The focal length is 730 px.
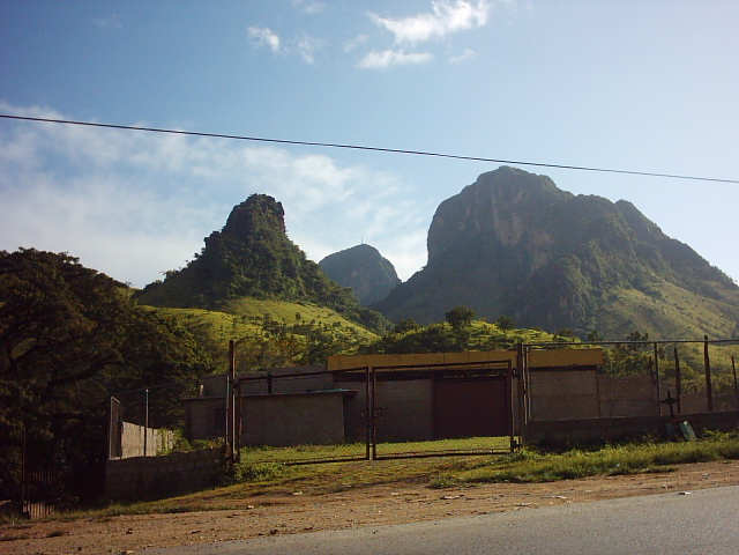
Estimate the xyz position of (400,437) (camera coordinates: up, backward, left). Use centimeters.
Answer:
(-657, -3003, -126)

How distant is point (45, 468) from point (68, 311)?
32.8 feet

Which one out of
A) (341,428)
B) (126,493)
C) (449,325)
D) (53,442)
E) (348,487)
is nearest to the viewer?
(348,487)

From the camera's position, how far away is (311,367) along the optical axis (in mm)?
34969

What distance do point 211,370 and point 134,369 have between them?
25.0ft

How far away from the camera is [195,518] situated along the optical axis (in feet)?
29.2

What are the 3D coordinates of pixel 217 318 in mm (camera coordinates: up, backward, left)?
(-4161, -74188, 15415)

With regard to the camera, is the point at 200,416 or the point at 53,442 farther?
the point at 200,416

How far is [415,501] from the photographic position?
360 inches

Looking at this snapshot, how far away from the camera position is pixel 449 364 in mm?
16547

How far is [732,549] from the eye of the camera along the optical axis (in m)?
5.58

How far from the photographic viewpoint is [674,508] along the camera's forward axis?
725cm

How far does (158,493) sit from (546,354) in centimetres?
2358

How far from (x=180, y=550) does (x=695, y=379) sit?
1347 inches

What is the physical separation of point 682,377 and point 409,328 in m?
28.3

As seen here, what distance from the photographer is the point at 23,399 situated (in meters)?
20.2

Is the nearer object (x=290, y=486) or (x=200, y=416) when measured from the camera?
(x=290, y=486)

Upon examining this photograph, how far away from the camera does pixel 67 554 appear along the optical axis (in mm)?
6914

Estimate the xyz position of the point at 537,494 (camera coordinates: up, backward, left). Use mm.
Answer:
(-2692, -9086, -2089)

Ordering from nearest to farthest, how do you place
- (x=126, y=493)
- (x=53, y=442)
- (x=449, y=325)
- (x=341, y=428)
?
(x=126, y=493) < (x=53, y=442) < (x=341, y=428) < (x=449, y=325)

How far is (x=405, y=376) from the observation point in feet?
106

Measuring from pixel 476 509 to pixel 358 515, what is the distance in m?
1.31
